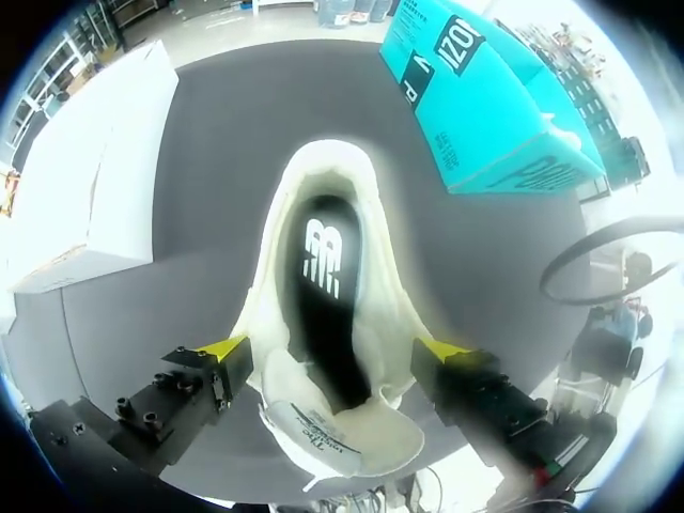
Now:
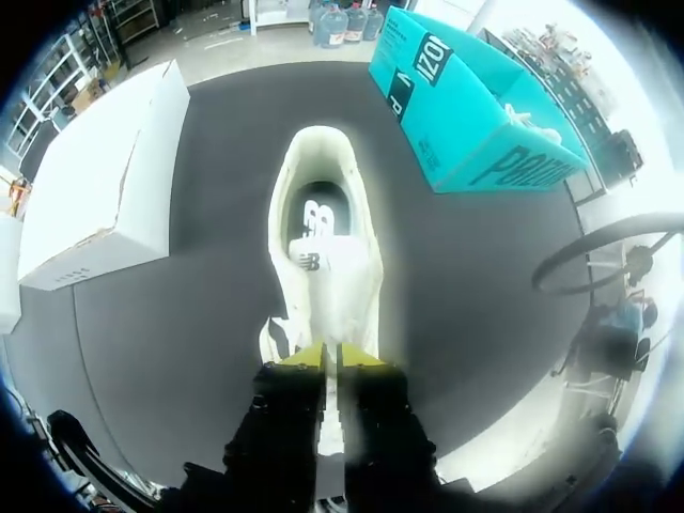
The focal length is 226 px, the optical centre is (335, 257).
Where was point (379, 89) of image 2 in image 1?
[391, 72]
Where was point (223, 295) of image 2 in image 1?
[213, 309]
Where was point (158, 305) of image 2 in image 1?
[146, 316]
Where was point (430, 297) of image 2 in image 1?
[438, 312]
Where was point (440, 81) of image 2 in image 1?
[467, 71]
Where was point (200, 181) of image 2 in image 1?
[185, 176]
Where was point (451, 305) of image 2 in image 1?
[460, 319]
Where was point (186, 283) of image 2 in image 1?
[173, 295]
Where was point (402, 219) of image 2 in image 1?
[414, 224]
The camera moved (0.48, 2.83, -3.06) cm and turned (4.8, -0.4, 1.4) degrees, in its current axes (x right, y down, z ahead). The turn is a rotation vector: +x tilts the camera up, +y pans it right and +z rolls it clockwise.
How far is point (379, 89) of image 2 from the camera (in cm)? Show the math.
In image 1: (391, 72)
Lens distortion: too large to triangulate
Depth ≈ 30.9 cm
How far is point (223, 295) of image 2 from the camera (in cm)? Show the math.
In image 1: (213, 309)
Lens distortion: too large to triangulate
Depth ≈ 21.7 cm
